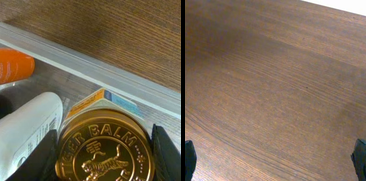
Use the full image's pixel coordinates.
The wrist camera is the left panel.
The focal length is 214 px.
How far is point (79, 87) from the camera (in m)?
0.187
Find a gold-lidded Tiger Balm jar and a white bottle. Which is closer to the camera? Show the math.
Gold-lidded Tiger Balm jar: pixel (104, 149), depth ≈ 7.5 cm
White bottle: pixel (12, 142), depth ≈ 10.7 cm
Comparison: 7.5 < 10.7
Closer: gold-lidded Tiger Balm jar
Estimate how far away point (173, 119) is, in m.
0.177
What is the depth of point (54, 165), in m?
0.066
